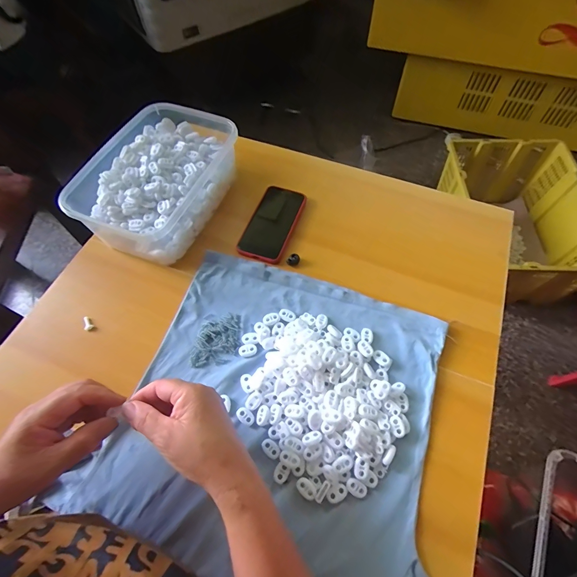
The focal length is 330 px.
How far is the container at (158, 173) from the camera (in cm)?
51.2
